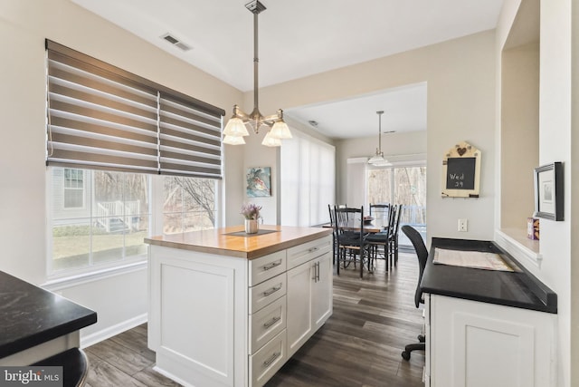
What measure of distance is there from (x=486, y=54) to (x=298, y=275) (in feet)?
8.33

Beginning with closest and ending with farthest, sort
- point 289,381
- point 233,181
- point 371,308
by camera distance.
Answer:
point 289,381 → point 371,308 → point 233,181

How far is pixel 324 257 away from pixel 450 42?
236 cm

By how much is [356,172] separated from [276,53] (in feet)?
14.4

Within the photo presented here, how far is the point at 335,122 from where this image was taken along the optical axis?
546cm

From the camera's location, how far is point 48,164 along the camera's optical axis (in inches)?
81.4

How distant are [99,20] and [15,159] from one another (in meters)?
1.35

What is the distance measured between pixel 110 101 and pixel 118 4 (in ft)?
2.52

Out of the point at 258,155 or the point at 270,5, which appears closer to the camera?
the point at 270,5

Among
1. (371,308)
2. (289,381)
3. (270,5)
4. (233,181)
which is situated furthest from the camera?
(233,181)

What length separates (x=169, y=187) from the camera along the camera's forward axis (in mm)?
3039

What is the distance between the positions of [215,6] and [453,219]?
2.76 m

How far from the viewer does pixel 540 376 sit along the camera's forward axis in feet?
3.60

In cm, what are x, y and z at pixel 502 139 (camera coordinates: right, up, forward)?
(166, 42, 213)

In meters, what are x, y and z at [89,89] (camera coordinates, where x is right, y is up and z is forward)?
(-1.67, 0.86, 2.28)

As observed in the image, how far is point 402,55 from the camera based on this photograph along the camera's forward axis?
2.86 metres

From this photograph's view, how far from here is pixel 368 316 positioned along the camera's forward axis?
2.82 m

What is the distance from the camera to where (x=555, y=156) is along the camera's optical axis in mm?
1110

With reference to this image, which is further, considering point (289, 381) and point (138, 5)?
point (138, 5)

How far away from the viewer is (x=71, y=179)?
2.29 metres

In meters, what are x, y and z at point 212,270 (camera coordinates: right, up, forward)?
(-0.48, -0.48, 1.71)

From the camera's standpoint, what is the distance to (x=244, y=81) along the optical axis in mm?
3627
